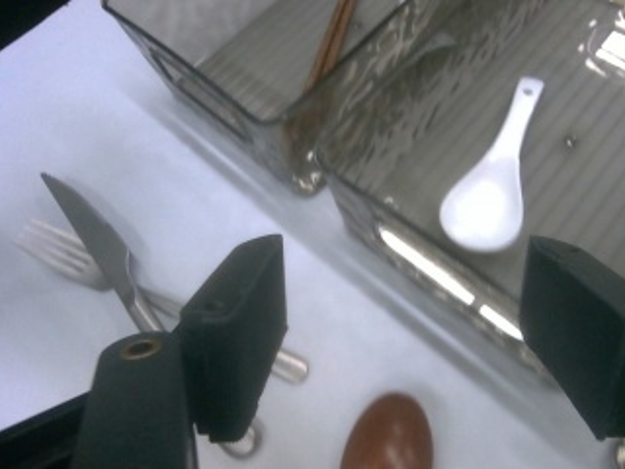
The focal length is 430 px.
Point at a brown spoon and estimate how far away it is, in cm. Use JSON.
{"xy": [389, 440], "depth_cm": 19.3}
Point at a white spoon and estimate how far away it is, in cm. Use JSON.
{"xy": [481, 208], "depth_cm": 22.9}
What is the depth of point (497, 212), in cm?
22.7
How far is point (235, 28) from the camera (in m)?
0.326
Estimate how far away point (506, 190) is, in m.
0.233
